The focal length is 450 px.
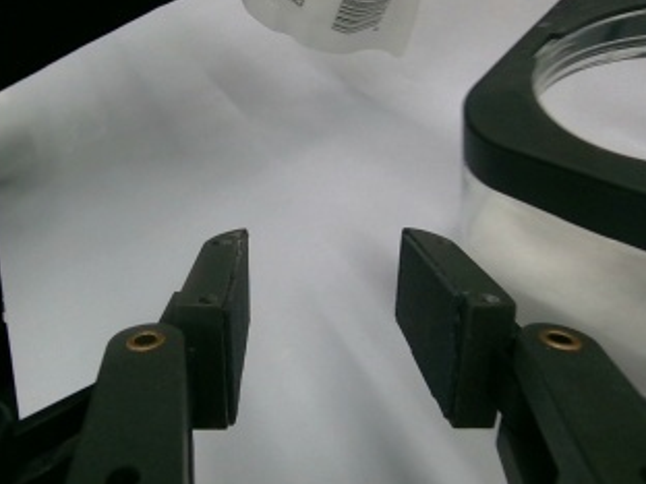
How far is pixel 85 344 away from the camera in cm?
18.8

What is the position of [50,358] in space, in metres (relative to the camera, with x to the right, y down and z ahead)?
(-0.119, 0.051, 0.187)

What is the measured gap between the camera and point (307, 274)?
18.7cm

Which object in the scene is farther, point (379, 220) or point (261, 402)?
point (379, 220)

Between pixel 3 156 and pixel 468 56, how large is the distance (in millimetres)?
313

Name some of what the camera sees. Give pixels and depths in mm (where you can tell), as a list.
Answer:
- clear container (597, 191)
- pouch (332, 15): 235 mm

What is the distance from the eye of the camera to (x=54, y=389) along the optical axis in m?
0.18

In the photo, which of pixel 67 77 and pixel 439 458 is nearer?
pixel 439 458

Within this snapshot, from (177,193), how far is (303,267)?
9.1 cm

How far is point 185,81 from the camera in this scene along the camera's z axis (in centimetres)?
30.4

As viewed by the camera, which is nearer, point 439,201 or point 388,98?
point 439,201

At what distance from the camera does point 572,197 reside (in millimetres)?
94

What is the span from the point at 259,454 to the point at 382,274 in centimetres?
7.9

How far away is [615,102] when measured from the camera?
0.21 m

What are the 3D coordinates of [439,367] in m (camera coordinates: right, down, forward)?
(0.021, 0.023, 0.083)

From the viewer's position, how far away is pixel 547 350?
68 mm

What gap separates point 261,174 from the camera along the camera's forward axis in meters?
0.23

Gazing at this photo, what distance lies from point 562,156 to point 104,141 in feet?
0.89
